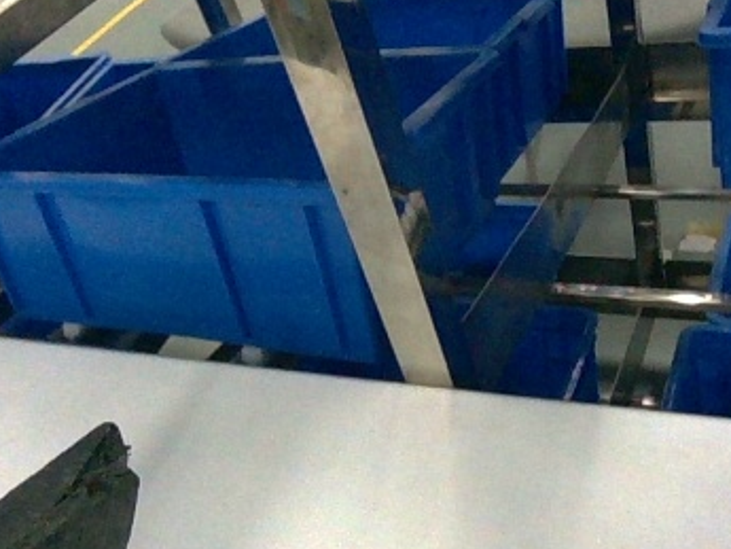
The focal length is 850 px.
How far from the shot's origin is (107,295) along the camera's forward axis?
82.4 centimetres

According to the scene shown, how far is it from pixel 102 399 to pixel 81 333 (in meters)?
0.229

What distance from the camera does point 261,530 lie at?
21.72 inches

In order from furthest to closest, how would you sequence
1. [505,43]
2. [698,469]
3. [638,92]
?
[638,92] > [505,43] > [698,469]

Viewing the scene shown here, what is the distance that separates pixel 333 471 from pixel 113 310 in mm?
359

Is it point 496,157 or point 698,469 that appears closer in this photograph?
point 698,469

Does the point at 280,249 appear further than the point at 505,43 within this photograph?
No

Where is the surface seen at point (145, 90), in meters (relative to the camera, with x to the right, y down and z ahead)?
(-0.267, -0.225, 1.049)

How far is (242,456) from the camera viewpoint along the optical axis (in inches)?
23.75

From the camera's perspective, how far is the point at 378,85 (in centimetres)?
47.4

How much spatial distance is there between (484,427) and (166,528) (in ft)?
0.730

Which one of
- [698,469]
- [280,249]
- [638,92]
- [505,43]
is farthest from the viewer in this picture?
[638,92]

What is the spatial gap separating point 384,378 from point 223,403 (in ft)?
0.490

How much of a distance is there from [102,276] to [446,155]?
0.340m

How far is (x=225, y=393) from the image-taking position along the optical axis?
2.139 feet

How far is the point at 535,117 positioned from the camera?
103.6cm

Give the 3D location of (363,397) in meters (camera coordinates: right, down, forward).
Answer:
(0.000, 0.088, 0.605)

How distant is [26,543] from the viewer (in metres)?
0.079

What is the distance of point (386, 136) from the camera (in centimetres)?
48.4

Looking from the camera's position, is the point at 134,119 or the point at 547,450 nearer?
the point at 547,450

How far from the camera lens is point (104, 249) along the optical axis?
0.782 m

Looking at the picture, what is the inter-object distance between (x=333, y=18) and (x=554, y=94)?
2.376ft

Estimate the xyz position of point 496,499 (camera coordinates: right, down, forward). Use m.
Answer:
(0.081, 0.137, 0.515)
